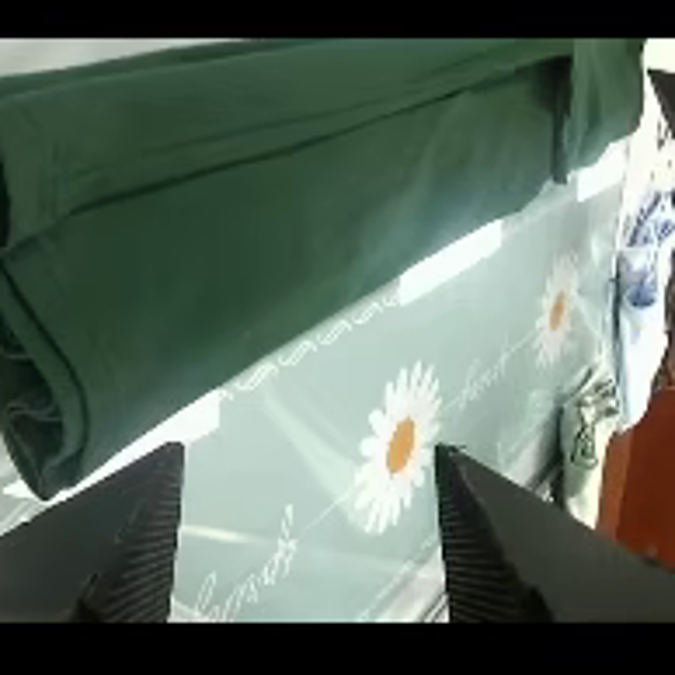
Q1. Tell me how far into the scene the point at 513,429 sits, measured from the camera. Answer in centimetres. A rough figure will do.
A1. Roughly 78 centimetres.

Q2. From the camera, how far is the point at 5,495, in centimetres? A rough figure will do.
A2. Roughly 29 centimetres from the viewpoint.

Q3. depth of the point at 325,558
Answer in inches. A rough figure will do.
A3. 20 inches, roughly.

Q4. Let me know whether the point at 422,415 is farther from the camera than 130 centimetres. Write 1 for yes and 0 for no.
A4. 0

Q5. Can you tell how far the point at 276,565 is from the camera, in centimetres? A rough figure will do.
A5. Close to 46 centimetres.

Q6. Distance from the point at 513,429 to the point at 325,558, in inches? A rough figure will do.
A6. Estimated: 13 inches.

